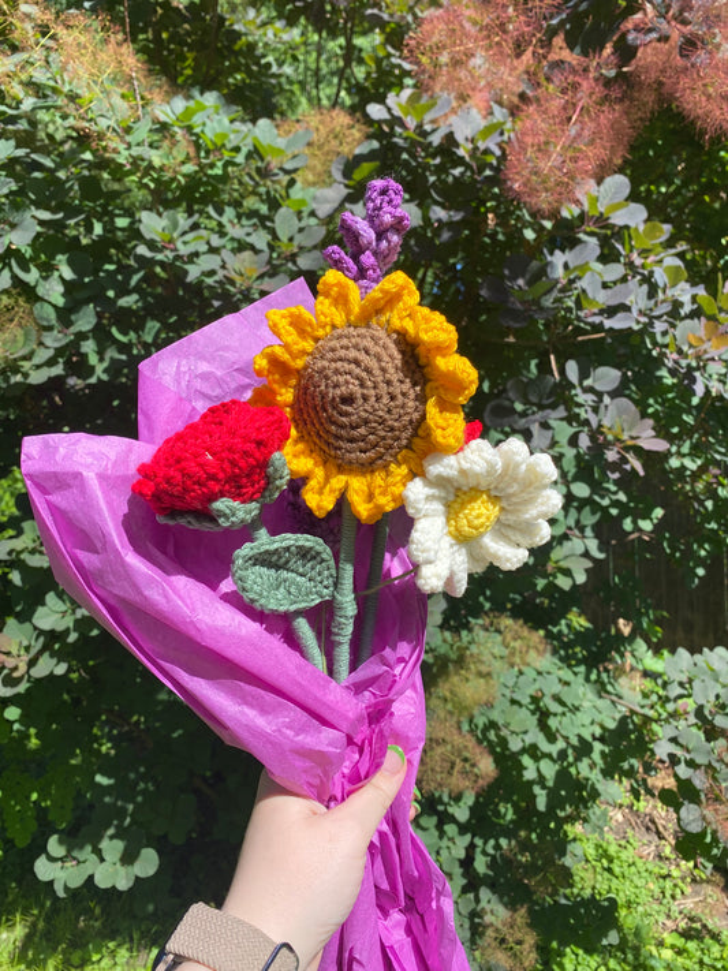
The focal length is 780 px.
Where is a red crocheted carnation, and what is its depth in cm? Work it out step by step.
Location: (213, 459)
Opposite edges: (144, 497), (287, 418)
Span in pixels = √((287 - 144)² + (497 - 418)²) = 163 px
True span ≈ 7.1 cm
Depth = focal length × true span / span in pixels = 780 × 7.1 / 163 = 34.0 cm
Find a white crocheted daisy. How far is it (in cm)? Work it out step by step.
Location: (478, 511)
Opposite edges: (415, 563), (547, 455)
Span in pixels = √((547 - 415)² + (563 - 455)²) = 171 px
True span ≈ 7.9 cm
Depth = focal length × true span / span in pixels = 780 × 7.9 / 171 = 36.0 cm
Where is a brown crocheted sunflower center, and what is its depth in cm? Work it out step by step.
Location: (361, 396)
Opposite edges: (351, 466), (370, 324)
Span in pixels = √((370 - 351)² + (466 - 324)²) = 143 px
True span ≈ 6.5 cm
Depth = focal length × true span / span in pixels = 780 × 6.5 / 143 = 35.5 cm
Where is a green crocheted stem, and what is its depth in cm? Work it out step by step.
Location: (344, 596)
Opposite edges: (339, 683), (347, 499)
Span in pixels = √((347 - 339)² + (683 - 499)²) = 184 px
True span ≈ 9.2 cm
Depth = focal length × true span / span in pixels = 780 × 9.2 / 184 = 39.0 cm
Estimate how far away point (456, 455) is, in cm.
35.7
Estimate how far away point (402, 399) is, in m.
0.353
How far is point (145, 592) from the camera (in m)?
0.355
